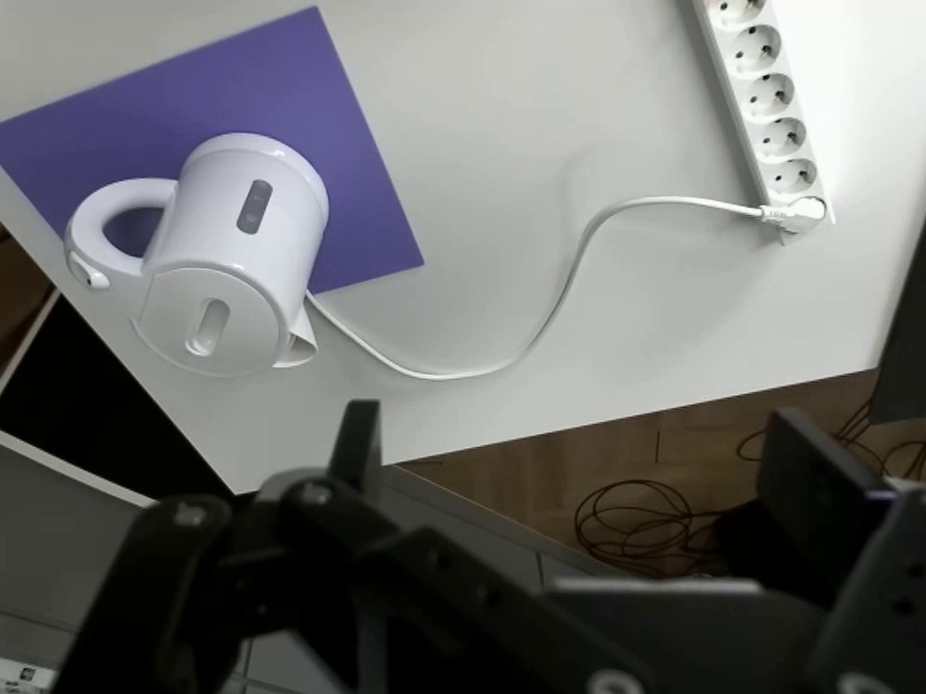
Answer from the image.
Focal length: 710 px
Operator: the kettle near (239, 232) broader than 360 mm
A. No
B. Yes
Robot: A. No
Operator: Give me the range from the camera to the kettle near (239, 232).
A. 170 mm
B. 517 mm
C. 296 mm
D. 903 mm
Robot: B. 517 mm
